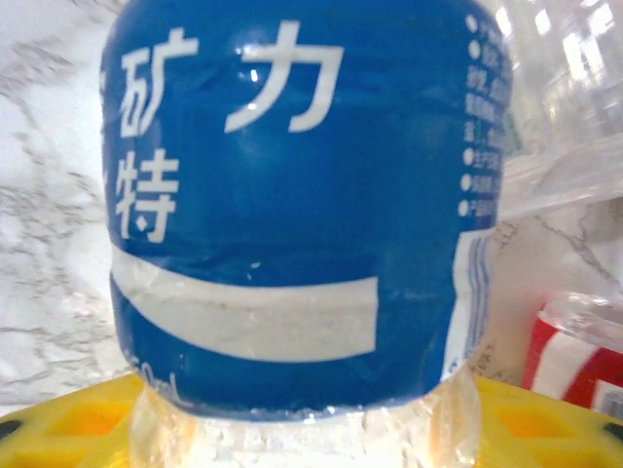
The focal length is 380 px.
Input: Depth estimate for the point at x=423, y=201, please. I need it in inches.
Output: 2.3 in
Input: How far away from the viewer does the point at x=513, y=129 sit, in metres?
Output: 0.125 m
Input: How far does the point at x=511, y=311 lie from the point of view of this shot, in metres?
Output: 0.129 m
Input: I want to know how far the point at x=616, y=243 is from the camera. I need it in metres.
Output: 0.129 m
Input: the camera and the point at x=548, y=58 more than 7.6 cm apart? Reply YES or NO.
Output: YES
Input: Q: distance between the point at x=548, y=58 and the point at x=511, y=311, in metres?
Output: 0.084 m
